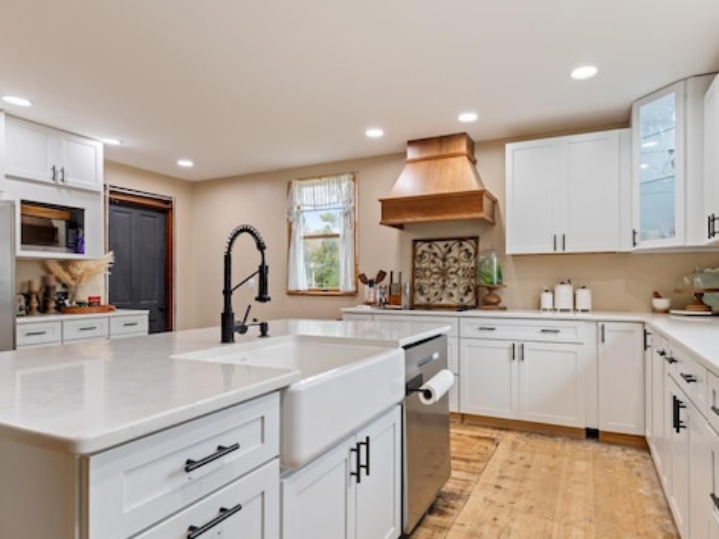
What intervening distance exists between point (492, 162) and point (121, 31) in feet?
9.54

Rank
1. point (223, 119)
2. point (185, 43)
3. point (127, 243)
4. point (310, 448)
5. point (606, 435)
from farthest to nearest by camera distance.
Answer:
point (127, 243) → point (223, 119) → point (606, 435) → point (185, 43) → point (310, 448)

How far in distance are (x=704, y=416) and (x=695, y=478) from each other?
30 centimetres

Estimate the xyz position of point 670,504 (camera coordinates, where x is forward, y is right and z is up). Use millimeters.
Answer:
(1957, 1499, -1130)

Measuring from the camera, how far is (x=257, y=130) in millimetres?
3879

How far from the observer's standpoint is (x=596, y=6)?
2042 millimetres

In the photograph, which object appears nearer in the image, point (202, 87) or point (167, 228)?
point (202, 87)

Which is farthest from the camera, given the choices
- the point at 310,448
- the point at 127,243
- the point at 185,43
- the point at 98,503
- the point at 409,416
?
the point at 127,243

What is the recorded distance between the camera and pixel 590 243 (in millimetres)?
3322

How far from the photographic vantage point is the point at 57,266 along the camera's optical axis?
4.17m

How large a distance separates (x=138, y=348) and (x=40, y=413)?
856 millimetres

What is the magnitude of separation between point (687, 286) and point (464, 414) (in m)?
1.99

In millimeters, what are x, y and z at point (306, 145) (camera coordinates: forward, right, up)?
(4268, -483, 1160)

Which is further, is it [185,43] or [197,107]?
[197,107]

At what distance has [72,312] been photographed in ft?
13.1

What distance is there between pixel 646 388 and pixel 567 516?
4.03 feet

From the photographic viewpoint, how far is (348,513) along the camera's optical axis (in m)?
1.44

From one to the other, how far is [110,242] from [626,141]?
4.94 m

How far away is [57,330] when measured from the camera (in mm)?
3639

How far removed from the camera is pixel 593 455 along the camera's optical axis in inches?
110

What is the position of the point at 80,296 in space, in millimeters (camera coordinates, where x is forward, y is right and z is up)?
(4456, -2639, -272)

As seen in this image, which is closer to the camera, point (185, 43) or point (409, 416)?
point (409, 416)

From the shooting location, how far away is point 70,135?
404cm
